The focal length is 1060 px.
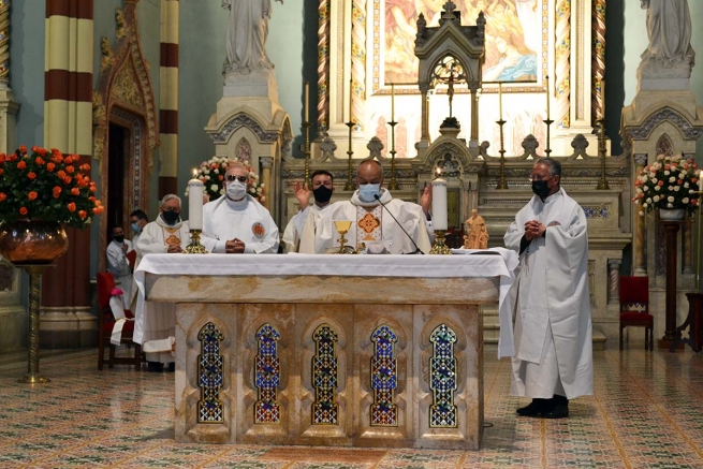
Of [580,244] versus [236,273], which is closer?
[236,273]

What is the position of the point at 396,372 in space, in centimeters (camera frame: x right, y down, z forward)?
(26, 81, 616)

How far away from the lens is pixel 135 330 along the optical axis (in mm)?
6559

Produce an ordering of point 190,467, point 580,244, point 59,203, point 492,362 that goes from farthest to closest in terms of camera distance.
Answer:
point 492,362, point 59,203, point 580,244, point 190,467

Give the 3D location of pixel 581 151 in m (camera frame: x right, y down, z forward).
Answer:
(3.05, -1.10, 14.04)

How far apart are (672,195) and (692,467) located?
24.6 ft

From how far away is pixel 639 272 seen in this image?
1338cm

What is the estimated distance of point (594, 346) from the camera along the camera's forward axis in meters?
12.6

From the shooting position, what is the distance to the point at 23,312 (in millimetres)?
12234

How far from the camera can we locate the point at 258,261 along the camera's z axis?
6172mm

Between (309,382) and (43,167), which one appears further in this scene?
(43,167)

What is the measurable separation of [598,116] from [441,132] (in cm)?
363

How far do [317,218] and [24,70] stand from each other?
658cm

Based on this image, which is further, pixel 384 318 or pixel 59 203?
pixel 59 203

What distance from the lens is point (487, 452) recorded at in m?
6.03

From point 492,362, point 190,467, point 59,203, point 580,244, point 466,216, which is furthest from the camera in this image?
point 466,216

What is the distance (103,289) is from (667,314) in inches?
265

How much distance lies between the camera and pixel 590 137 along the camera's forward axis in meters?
16.2

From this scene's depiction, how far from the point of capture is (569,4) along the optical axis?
16.8m

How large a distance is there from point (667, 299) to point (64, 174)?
7.39 meters

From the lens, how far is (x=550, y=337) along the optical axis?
737 cm

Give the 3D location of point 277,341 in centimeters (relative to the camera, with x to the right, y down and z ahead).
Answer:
(-44, 64, 629)

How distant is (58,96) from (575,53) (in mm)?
8229
